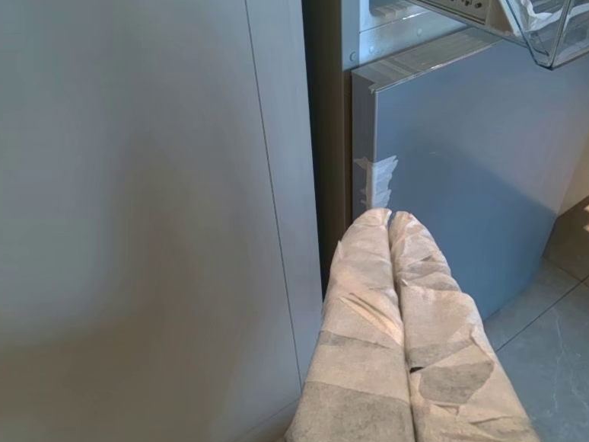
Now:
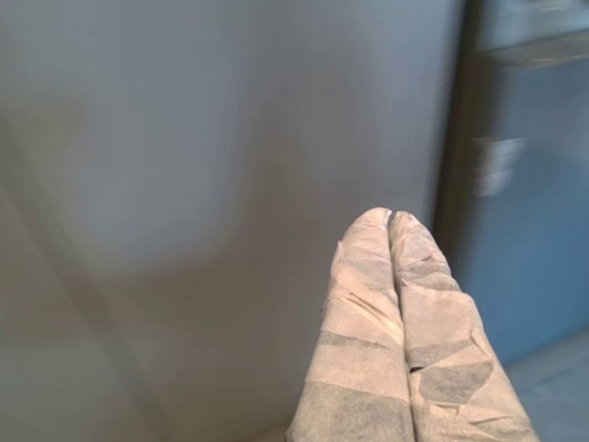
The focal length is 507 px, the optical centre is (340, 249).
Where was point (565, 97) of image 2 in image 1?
[436, 106]
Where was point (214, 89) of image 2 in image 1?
[38, 153]
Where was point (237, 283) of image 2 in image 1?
[121, 354]
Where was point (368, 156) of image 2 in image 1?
[243, 193]
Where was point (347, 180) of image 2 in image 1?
[225, 222]
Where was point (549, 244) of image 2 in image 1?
[447, 246]
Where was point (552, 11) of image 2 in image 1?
[409, 19]
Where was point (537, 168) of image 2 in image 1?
[422, 178]
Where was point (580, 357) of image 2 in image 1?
[495, 343]
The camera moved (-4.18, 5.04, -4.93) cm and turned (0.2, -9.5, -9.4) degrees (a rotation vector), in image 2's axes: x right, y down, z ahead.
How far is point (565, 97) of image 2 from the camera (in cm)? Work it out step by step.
Match in image 1: (436, 106)
Lens distortion: small
Without the rotation = (436, 106) rotated by (-0.2, 9.5, 9.4) degrees = (550, 126)
Parallax in y = 126 - 97 = 29 px
Pixels from centre = 126 - 249 = -123 px
Depth = (focal length * move down - pixels from centre * move ahead) / parallax = (507 * 5.04 - (-123) * (-4.93)) / 29 = (2555.28 - 606.39) / 29 = 1948.89 / 29 = 67.2 cm
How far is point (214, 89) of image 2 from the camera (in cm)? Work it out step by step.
Match in image 1: (38, 153)
Lens distortion: small
Without the rotation = (38, 153) rotated by (-0.2, 9.5, 9.4) degrees = (160, 124)
Parallax in x = 160 - 214 = -54 px
Pixels from centre = 160 - 340 = -180 px
Depth = (focal length * move right - pixels from centre * move ahead) / parallax = (507 * (-4.18) - (-180) * (-4.93)) / (-54) = (-2119.26 - 887.4) / (-54) = -3006.66 / (-54) = 55.7 cm
